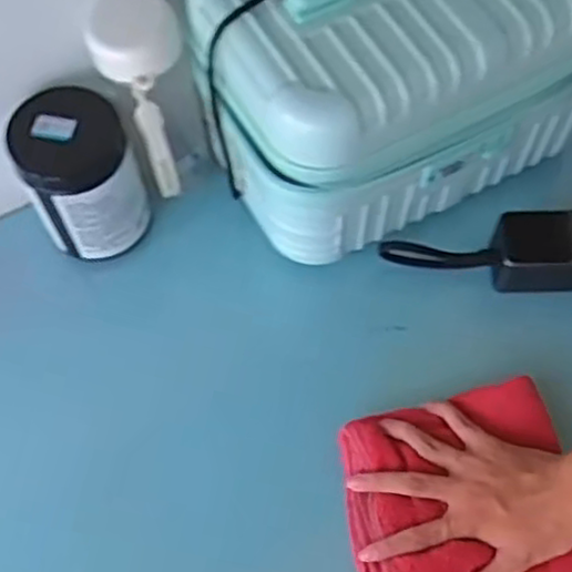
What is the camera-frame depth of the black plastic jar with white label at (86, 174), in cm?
65.3
